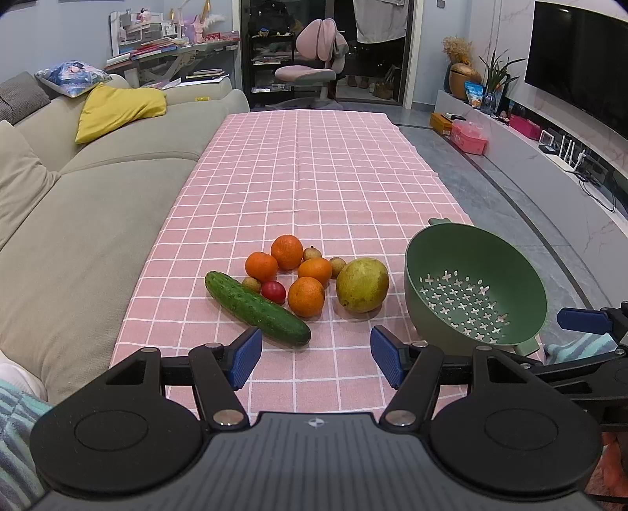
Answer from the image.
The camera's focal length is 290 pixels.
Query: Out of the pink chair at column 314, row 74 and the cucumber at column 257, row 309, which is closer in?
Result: the cucumber
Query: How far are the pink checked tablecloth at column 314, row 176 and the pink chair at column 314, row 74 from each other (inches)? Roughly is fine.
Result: 69 inches
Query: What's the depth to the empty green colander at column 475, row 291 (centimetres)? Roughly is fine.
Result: 39 centimetres
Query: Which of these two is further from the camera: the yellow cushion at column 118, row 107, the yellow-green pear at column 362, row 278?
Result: the yellow cushion
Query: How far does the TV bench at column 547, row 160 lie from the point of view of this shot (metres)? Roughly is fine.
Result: 1.22 metres
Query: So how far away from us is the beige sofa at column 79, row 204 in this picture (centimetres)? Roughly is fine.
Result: 53 centimetres
